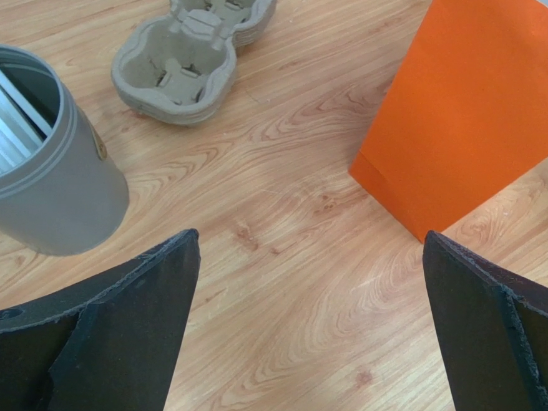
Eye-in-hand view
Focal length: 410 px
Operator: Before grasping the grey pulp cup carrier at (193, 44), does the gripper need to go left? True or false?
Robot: true
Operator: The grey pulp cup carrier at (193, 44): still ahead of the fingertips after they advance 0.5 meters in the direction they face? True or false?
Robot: false
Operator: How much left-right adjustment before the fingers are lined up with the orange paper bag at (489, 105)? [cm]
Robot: 10.7 centimeters to the right
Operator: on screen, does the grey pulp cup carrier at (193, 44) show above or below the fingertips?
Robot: above
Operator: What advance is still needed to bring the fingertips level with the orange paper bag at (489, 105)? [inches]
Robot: 4.6 inches
